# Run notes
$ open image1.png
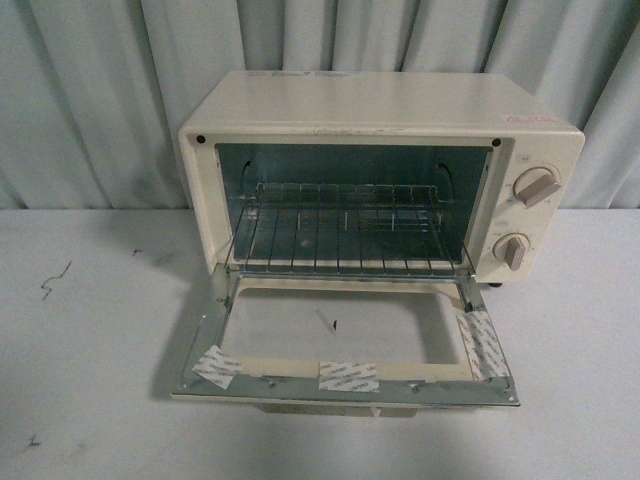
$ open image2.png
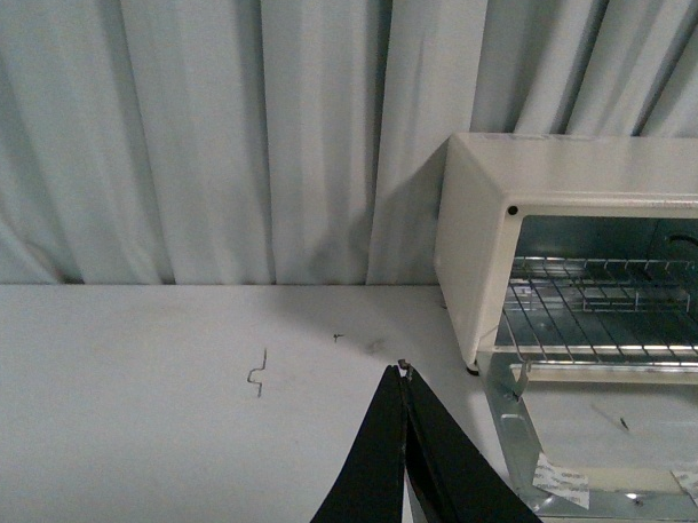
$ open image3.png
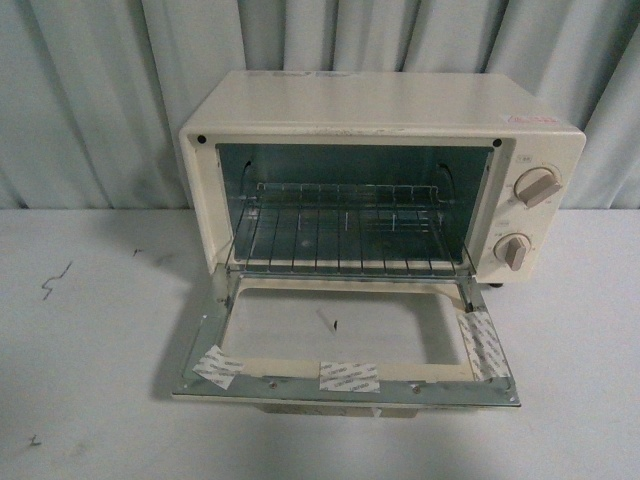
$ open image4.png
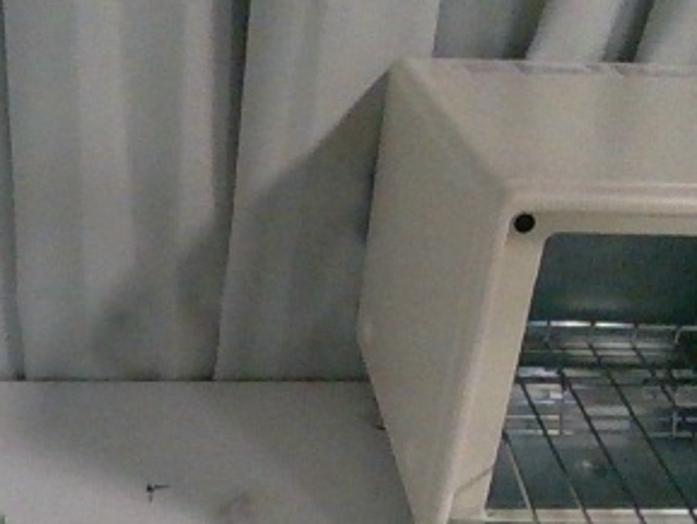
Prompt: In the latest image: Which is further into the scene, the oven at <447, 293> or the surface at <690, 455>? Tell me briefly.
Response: Farther: the surface at <690, 455>

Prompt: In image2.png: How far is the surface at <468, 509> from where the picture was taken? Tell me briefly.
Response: I'd say 61 mm.

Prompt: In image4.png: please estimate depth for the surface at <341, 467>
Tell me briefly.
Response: About 539 mm.

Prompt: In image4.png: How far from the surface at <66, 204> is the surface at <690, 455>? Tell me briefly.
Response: Looks like 359 mm.

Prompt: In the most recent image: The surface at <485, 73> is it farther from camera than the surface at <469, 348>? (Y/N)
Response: Y

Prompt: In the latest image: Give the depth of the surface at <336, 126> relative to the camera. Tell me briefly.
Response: Somewhere near 531 mm.

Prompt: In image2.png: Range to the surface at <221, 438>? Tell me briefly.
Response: Its depth is about 400 mm.

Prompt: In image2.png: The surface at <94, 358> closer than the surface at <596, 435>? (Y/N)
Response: N

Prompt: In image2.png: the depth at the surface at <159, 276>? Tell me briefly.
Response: Roughly 606 mm from the viewpoint.

